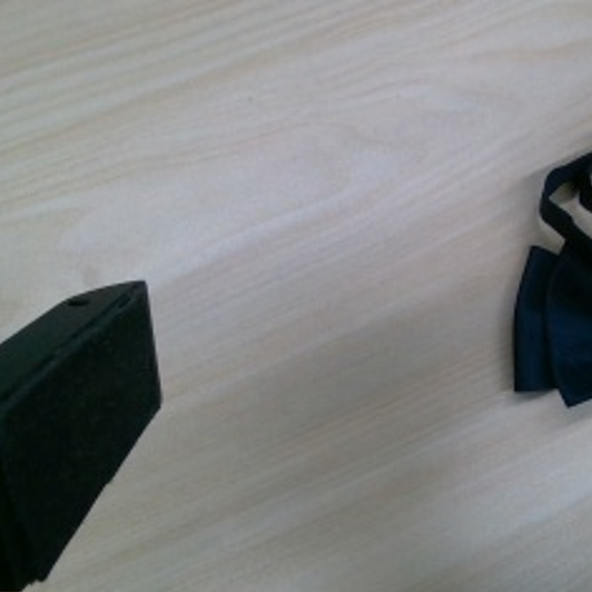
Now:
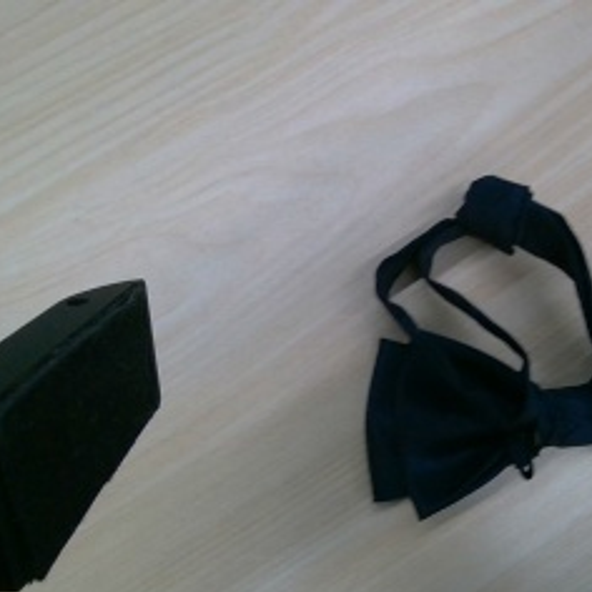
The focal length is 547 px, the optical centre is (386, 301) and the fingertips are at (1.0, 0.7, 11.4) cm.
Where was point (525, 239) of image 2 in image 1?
out of view
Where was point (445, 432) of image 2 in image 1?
out of view
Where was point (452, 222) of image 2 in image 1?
out of view
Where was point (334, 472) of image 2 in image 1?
[479, 362]
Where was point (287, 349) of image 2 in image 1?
[441, 245]
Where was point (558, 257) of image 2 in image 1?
out of view
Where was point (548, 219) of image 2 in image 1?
out of view
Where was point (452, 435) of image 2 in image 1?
out of view
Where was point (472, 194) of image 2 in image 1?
out of view
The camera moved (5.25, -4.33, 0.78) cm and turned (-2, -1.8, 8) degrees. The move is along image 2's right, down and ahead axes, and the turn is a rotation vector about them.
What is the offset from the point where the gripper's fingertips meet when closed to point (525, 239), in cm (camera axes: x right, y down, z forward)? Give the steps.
In image 1: out of view, so can't triangulate
Depth ≈ 16.8 cm
Right of the camera = (x - centre x) × depth / focal length = (525 - 386) × 16.8 / 547 = 4.3 cm
Down from the camera = (y - centre y) × depth / focal length = (239 - 301) × 16.8 / 547 = -1.9 cm
From the fingertips = (right, down, depth) - fingertips = (4.3, -1.9, 16.8) - (1.0, 0.7, 11.4) = (3.3, -2.6, 5.4) cm
If I closed now, would that point be between the fingertips? no
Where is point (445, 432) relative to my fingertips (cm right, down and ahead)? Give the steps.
In image 1: out of view, so can't triangulate
Depth ≈ 16.0 cm
Right of the camera = (x - centre x) × depth / focal length = (445 - 386) × 16.0 / 547 = 1.7 cm
Down from the camera = (y - centre y) × depth / focal length = (432 - 301) × 16.0 / 547 = 3.8 cm
From the fingertips = (right, down, depth) - fingertips = (1.7, 3.8, 16.0) - (1.0, 0.7, 11.4) = (0.7, 3.1, 4.6) cm
If I closed now, would that point be between the fingertips? no
